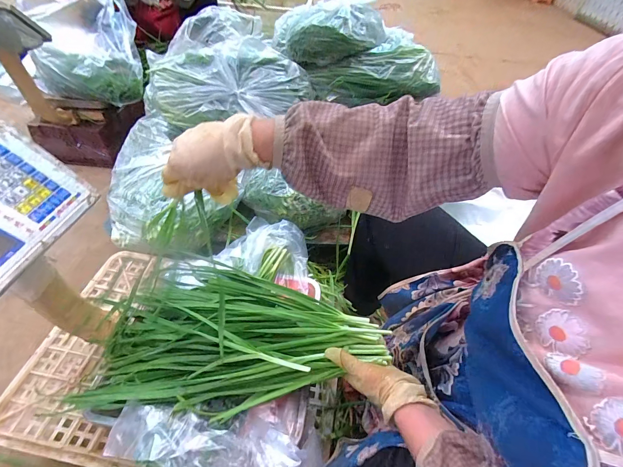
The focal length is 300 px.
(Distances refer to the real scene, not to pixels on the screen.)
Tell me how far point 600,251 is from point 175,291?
0.542 meters

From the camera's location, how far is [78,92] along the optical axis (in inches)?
42.25

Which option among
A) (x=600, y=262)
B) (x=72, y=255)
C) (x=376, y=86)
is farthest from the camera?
(x=72, y=255)

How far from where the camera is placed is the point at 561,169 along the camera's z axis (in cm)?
21.4

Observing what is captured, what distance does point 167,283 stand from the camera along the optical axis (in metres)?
0.532

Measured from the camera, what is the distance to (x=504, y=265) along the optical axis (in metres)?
0.275

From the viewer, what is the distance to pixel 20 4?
1.103 metres

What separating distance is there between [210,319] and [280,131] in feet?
1.070

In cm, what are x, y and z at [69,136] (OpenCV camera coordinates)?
(-92.7, -37.4, 113.7)

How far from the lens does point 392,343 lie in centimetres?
50.9

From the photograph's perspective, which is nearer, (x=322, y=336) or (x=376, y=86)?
(x=322, y=336)

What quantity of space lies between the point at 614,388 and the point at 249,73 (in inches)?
36.32

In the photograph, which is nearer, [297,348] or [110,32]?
[297,348]

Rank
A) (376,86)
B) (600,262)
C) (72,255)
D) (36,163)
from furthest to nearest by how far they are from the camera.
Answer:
1. (72,255)
2. (376,86)
3. (36,163)
4. (600,262)

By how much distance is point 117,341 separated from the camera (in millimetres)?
471

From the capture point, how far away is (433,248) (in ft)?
3.097

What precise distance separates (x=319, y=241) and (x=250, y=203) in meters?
0.219

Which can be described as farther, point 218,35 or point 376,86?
point 218,35

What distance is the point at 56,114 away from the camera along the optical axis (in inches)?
42.31

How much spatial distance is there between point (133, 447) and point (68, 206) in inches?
13.31

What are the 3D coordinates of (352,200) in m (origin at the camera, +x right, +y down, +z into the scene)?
(0.046, -0.037, 0.337)

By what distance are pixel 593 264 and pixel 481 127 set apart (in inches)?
5.31

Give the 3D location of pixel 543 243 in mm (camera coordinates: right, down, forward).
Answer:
(178, 8, 228)
